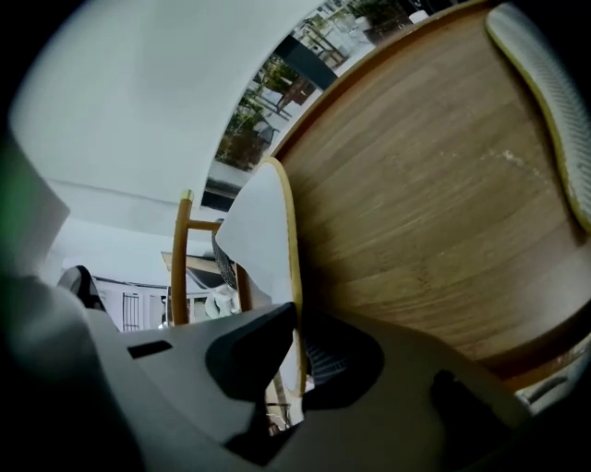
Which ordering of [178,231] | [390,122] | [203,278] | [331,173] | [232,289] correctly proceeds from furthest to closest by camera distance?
[232,289] → [203,278] → [178,231] → [331,173] → [390,122]

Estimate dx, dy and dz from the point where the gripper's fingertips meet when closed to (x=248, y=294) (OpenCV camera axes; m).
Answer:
(-0.089, 0.061, 0.146)

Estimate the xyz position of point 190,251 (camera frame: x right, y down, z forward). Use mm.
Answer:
(-769, 108, 852)

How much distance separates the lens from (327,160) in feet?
0.457

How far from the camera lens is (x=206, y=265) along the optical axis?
3.339ft

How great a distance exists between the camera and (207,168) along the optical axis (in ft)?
1.783

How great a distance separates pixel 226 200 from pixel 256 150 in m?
0.414

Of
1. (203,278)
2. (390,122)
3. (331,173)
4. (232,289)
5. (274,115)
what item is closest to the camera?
(390,122)

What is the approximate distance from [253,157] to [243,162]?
9.6cm

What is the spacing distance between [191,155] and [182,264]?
52.9cm

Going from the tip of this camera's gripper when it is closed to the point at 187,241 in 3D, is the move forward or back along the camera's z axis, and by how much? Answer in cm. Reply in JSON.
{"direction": "forward", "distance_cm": 61.5}

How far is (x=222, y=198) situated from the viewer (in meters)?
0.916

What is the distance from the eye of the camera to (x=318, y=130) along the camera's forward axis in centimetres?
14.8

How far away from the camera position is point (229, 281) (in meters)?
0.830

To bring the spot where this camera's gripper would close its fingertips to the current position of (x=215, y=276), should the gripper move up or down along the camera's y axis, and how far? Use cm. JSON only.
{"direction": "down", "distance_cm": 21.2}

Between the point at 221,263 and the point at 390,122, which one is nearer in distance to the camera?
the point at 390,122

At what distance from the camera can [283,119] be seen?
2.225 feet

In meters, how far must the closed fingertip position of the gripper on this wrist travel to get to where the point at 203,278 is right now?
0.897

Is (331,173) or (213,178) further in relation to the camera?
(213,178)

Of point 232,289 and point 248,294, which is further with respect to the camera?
point 232,289

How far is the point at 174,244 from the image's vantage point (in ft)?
0.715

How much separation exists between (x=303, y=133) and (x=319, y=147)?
0.045m

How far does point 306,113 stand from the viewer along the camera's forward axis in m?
0.144

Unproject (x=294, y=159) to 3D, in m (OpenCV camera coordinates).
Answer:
(-0.006, -0.108, 0.180)

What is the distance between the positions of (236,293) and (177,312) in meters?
0.760

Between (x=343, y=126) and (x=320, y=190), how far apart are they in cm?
7.5

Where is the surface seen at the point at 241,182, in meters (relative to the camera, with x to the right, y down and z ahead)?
(-0.470, -0.443, 1.069)
